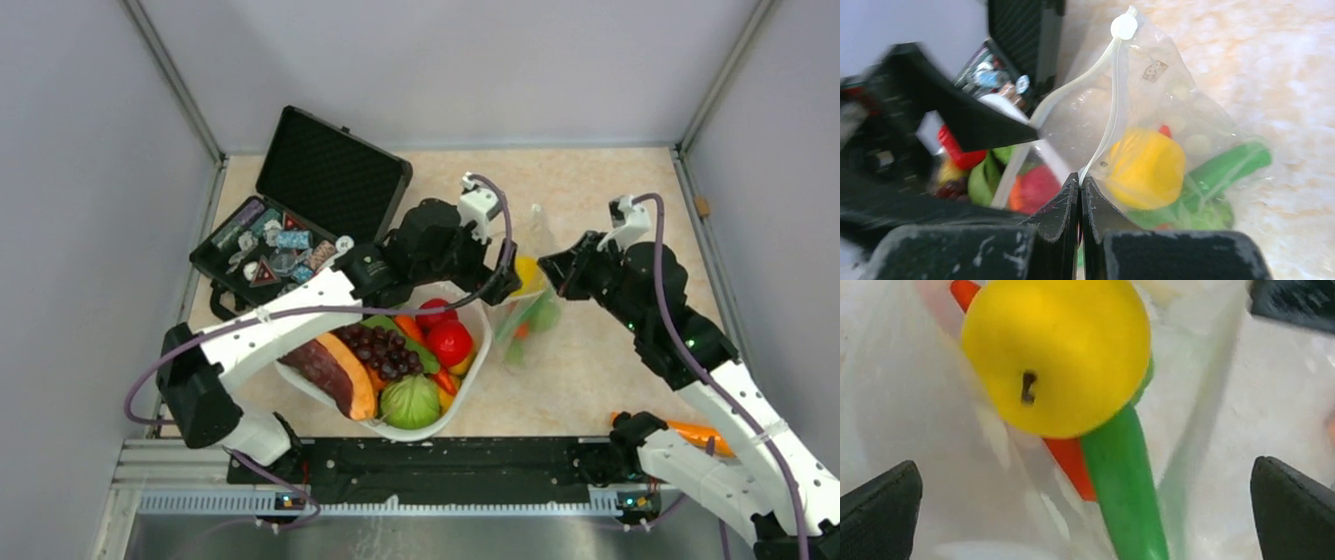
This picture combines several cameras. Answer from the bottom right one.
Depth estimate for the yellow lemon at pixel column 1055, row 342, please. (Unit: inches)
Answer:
Looks like 7.8 inches.
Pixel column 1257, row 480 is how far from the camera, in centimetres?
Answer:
Approximately 14.6 centimetres.
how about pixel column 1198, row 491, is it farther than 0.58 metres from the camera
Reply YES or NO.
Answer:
NO
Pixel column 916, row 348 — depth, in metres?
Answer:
Its depth is about 0.378 metres.
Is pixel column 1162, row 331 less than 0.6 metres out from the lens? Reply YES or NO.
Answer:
YES
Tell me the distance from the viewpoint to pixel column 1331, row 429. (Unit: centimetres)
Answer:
I'd say 45.8 centimetres.
